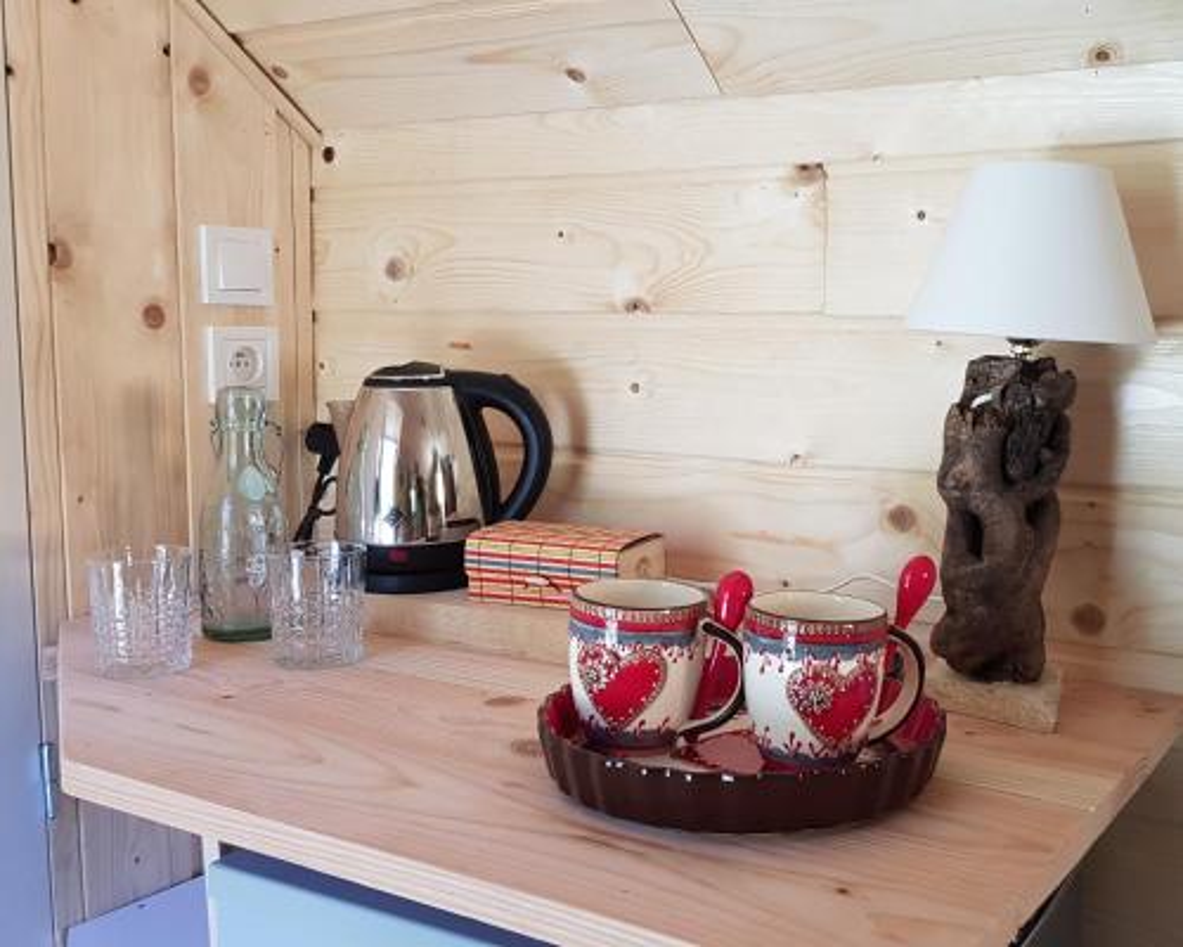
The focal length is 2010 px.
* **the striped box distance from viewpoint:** 1.64 m
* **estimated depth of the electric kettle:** 1.72 m
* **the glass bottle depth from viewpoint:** 1.71 m
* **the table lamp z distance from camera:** 1.43 m
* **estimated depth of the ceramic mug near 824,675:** 1.27 m
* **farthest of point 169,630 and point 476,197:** point 476,197
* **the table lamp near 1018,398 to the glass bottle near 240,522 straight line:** 0.67 m
